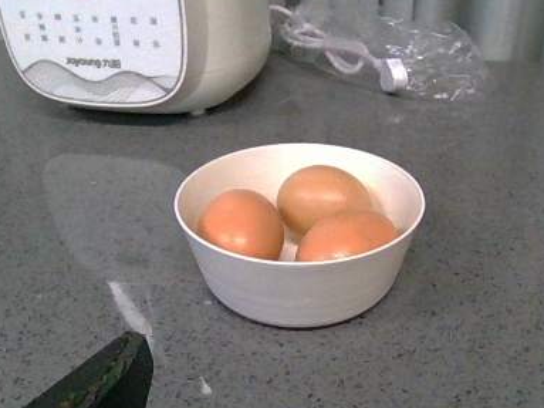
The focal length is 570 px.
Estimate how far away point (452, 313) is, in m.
0.271
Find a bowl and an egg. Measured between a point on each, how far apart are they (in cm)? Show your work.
Bowl: at (284, 293), depth ≈ 23.6 cm
Egg: at (240, 222), depth ≈ 26.3 cm
Gap in the image plane ≈ 3.7 cm
Depth gap = 26.3 - 23.6 = 2.7 cm
Straight-line distance = √(gap in the image plane² + depth gap²) = √(3.7² + 2.7²) = 4.6 cm
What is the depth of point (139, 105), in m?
0.445
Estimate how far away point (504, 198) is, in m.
0.375
